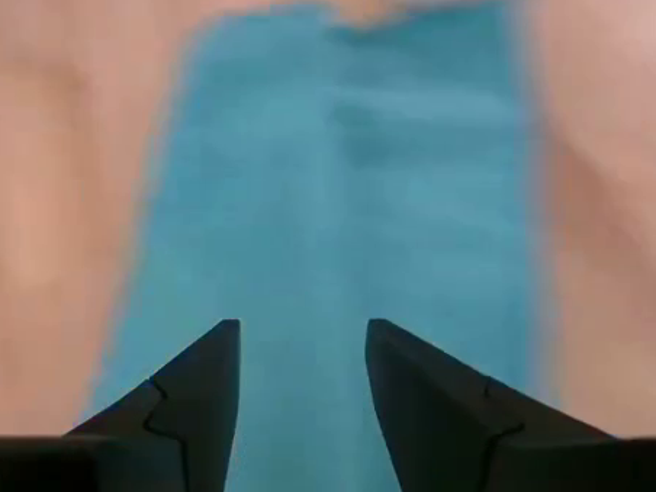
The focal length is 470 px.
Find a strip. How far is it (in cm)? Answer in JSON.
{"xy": [343, 182], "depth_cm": 19.3}
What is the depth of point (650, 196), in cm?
16.6
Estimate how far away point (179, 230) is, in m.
0.200
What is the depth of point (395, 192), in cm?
18.7
